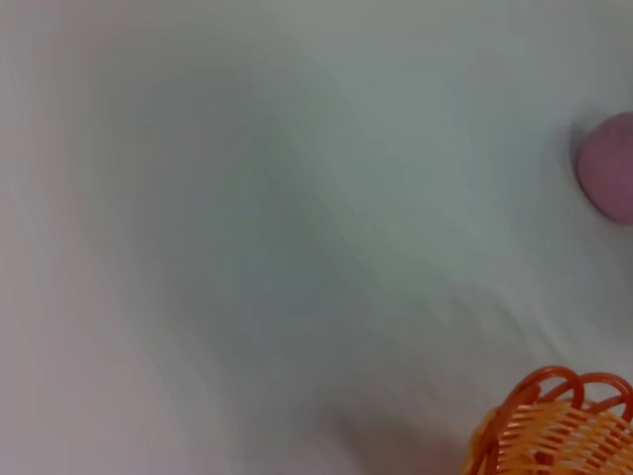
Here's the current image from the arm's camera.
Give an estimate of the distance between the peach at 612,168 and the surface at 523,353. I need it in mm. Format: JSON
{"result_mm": 114}

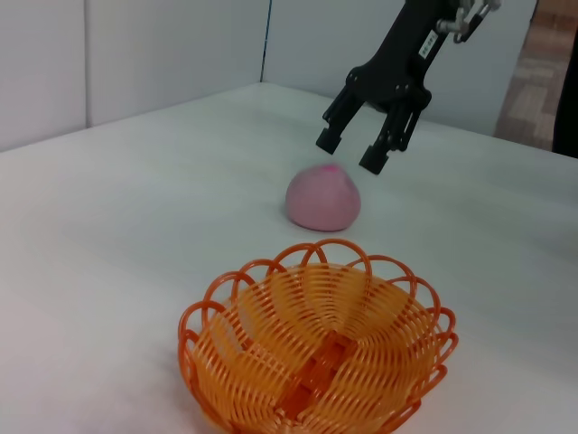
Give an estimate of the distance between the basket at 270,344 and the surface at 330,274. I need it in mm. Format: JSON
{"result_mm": 56}

